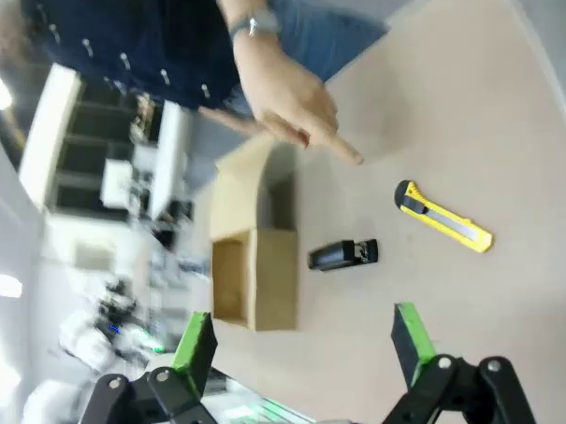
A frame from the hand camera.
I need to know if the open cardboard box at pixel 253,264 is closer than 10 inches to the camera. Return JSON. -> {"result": false}
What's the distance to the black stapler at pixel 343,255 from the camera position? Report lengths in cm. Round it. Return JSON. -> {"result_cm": 42}
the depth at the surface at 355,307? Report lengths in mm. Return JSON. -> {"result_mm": 460}
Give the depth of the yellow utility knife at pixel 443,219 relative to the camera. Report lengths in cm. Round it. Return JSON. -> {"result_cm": 35}
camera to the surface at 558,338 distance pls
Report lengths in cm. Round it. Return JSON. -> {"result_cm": 22}
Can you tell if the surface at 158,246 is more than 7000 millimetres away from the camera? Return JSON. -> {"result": false}
